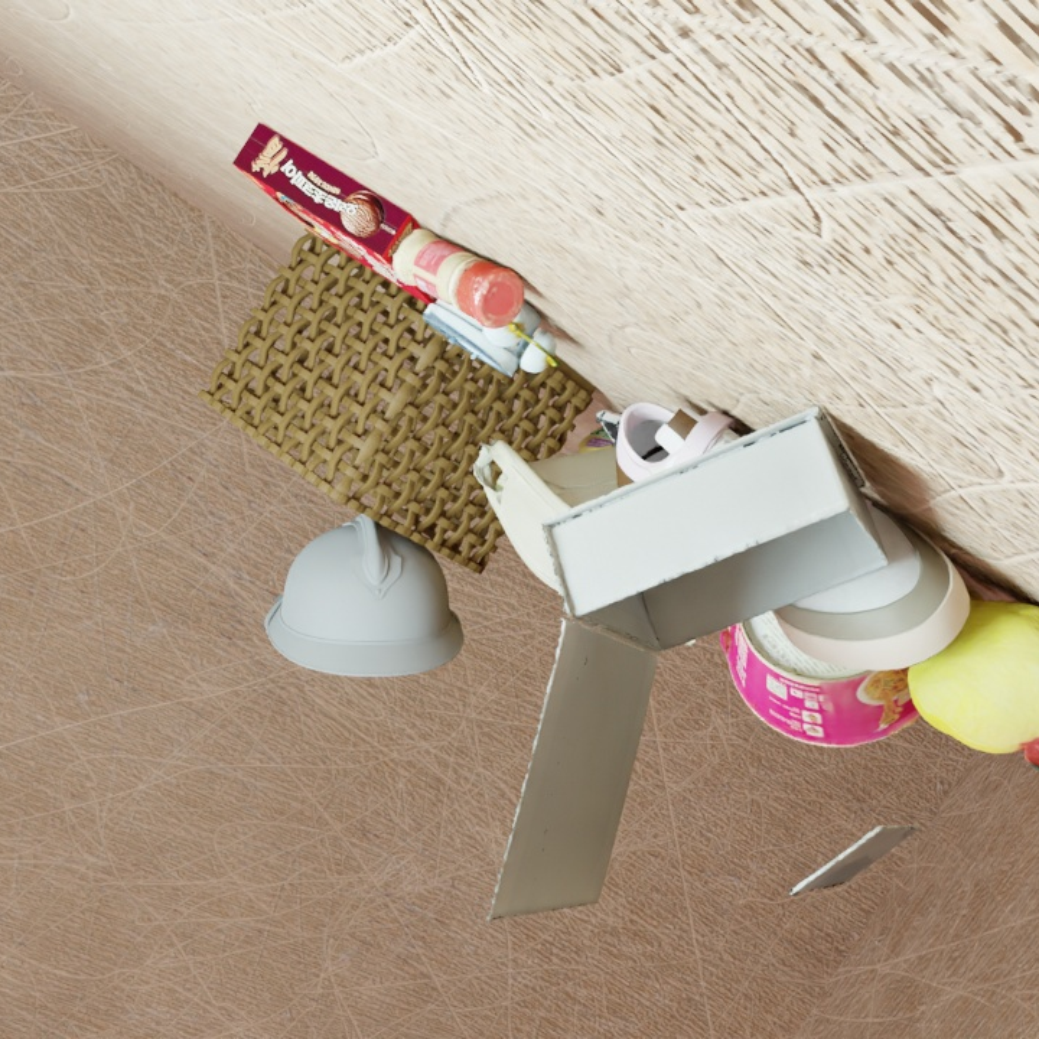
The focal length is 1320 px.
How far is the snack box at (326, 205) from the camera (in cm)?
100.9
